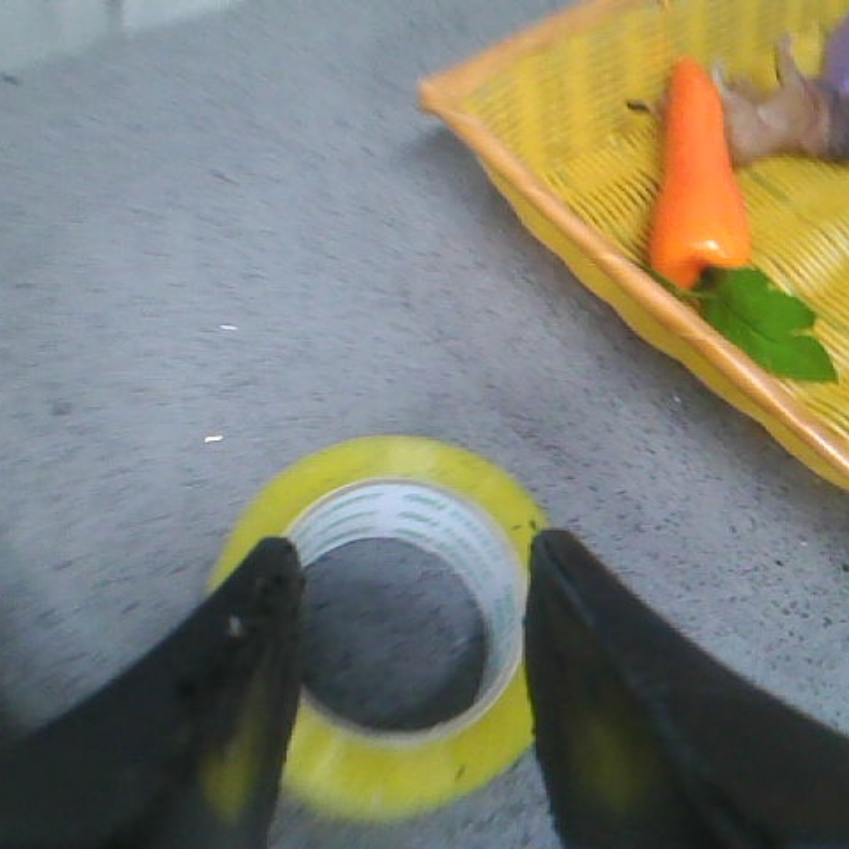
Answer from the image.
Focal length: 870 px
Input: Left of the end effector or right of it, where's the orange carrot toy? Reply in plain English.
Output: Right!
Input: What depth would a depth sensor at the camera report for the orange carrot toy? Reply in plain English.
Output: Around 368 mm.
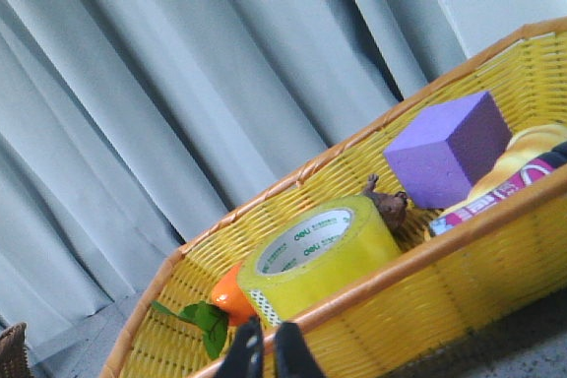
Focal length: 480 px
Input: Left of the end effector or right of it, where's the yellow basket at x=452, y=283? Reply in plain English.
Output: Right!
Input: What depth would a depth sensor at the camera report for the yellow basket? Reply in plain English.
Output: Around 207 mm.
